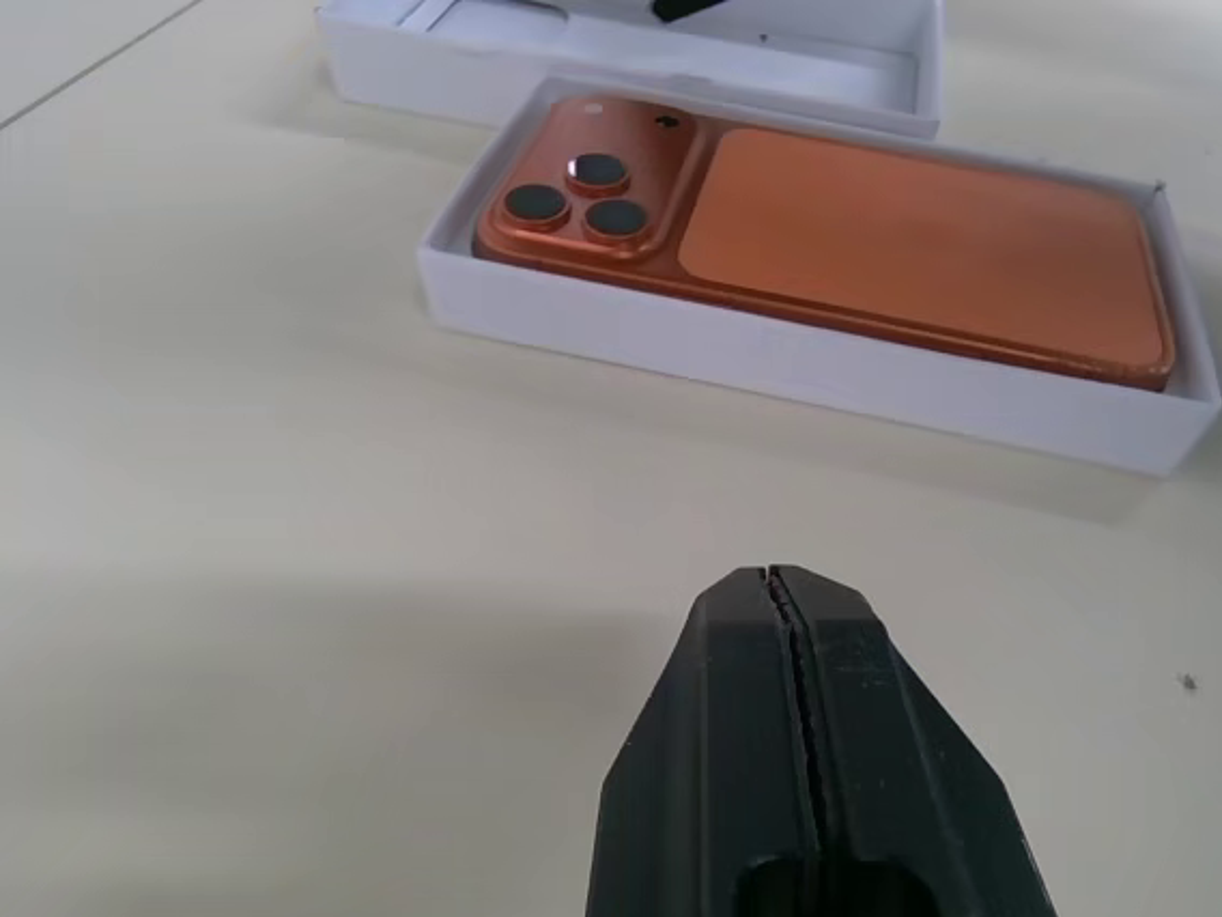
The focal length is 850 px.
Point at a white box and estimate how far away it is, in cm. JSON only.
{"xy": [1111, 425], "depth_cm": 17.7}
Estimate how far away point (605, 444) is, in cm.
17.6
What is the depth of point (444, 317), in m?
0.190
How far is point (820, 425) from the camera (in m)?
0.187
